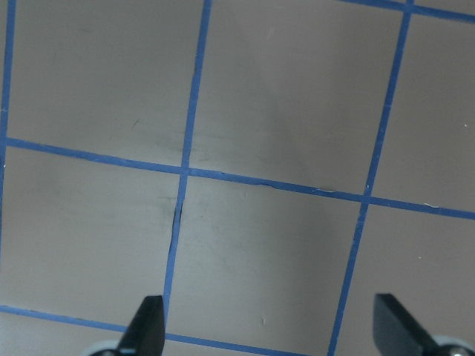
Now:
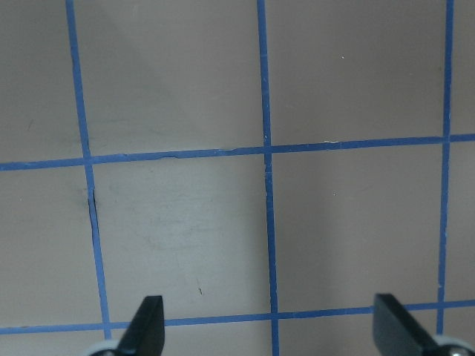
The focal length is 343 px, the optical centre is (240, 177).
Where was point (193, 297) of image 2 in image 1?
[254, 326]
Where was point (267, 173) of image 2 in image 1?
[359, 222]
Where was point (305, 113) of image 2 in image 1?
[413, 171]
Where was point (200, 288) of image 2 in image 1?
[262, 319]
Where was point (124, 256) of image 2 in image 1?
[196, 272]
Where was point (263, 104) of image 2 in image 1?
[374, 154]
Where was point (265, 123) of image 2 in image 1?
[370, 173]
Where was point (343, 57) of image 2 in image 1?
[465, 125]
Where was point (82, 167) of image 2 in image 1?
[177, 176]
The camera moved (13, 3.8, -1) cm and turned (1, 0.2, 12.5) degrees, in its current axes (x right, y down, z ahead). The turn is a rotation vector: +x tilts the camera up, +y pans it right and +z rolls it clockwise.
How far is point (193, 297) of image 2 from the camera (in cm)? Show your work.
Same point in image 1: (254, 326)
Lens distortion: small
Without the rotation = (254, 326) rotated by (-1, -0.2, -12.5) degrees = (286, 327)
Disparity in x = 286 − 193 = 93 px
Pixels from centre = 286 − 240 = 46 px
Depth = (focal length × move right − pixels from centre × move ahead) / disparity = (343 × 13 − 46 × (-1)) / 93 = (4459 − (-46)) / 93 = 4505 / 93 = 48.4 cm
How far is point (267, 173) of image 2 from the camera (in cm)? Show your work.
Same point in image 1: (359, 222)
Lens distortion: small
Without the rotation = (359, 222) rotated by (-1, -0.2, -12.5) degrees = (365, 201)
Disparity in x = 365 − 267 = 98 px
Pixels from centre = 365 − 240 = 125 px
Depth = (focal length × move right − pixels from centre × move ahead) / disparity = (343 × 13 − 125 × (-1)) / 98 = (4459 − (-125)) / 98 = 4584 / 98 = 46.8 cm
